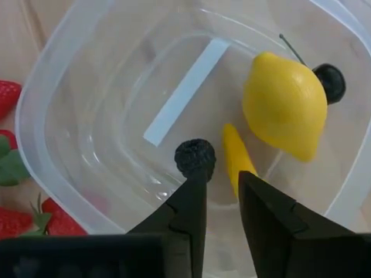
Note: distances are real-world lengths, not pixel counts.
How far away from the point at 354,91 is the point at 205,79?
10.2cm

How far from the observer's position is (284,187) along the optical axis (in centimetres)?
15.6

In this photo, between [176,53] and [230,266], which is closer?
[230,266]

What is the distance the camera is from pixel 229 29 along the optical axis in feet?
0.571

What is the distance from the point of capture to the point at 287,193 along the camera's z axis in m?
0.156

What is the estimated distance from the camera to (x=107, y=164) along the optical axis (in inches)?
6.71

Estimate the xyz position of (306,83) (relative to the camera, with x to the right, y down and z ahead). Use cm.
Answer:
(5.9, -2.7, 11.9)

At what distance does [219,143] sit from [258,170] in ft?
0.100

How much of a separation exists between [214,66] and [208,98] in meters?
0.023

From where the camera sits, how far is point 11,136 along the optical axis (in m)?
0.159

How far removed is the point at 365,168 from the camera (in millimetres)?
154

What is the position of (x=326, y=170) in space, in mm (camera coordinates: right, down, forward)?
(92, 21, 156)

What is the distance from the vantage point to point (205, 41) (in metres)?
0.174

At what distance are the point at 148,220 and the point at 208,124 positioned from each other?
4.24 inches

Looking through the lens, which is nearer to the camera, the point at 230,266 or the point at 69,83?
the point at 230,266

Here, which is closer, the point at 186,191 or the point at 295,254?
the point at 295,254

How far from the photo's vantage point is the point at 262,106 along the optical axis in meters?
0.130
